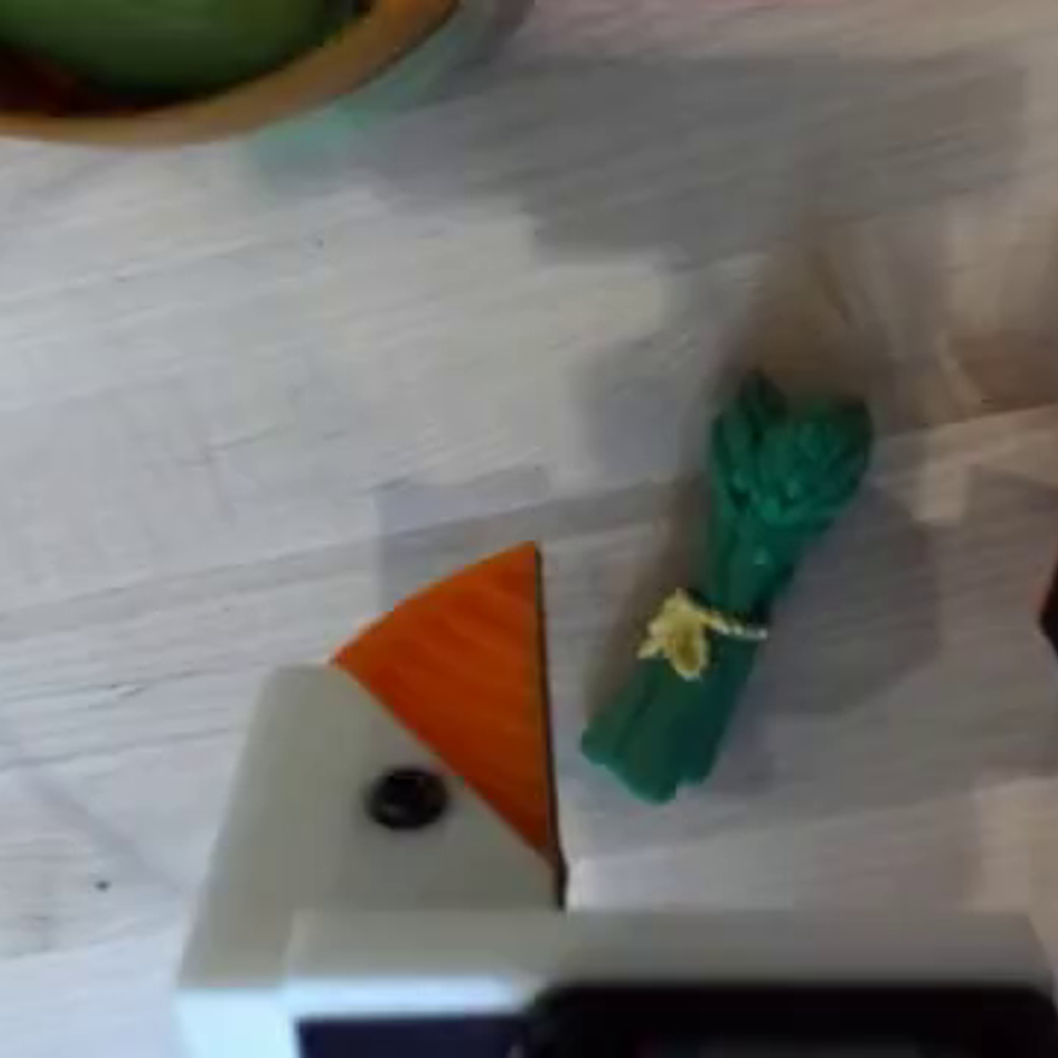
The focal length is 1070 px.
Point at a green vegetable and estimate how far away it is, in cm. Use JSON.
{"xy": [789, 445], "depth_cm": 21.6}
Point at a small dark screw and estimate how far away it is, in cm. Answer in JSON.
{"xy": [404, 803], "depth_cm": 11.9}
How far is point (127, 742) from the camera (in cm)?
26.6
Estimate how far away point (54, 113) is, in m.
0.148
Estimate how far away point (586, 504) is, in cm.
24.9
